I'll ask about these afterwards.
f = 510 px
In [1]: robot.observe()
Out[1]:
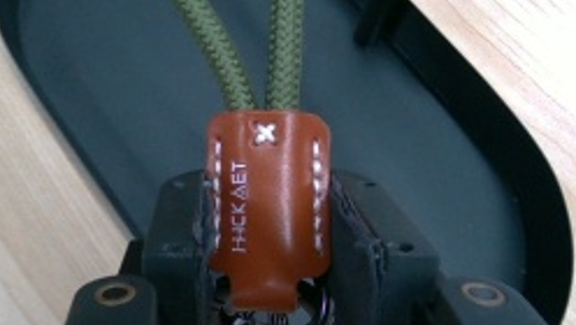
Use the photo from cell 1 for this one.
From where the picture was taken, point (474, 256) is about 228 millimetres away.
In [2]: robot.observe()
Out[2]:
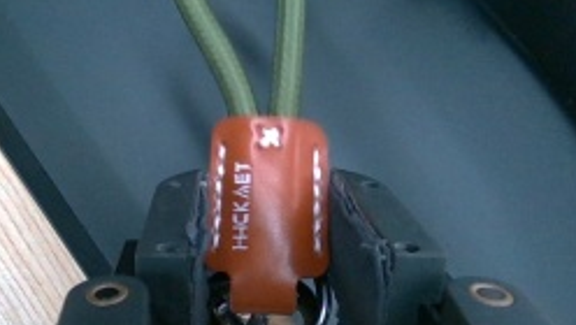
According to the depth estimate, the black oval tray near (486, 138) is 170 millimetres from the camera.
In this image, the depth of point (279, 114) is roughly 97 millimetres.
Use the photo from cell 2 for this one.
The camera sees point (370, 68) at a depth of 171 millimetres.
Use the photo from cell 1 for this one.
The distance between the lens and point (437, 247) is 228 millimetres.
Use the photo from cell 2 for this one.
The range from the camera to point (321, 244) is 94 millimetres.
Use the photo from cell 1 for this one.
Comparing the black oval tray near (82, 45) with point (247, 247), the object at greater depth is the black oval tray near (82, 45).
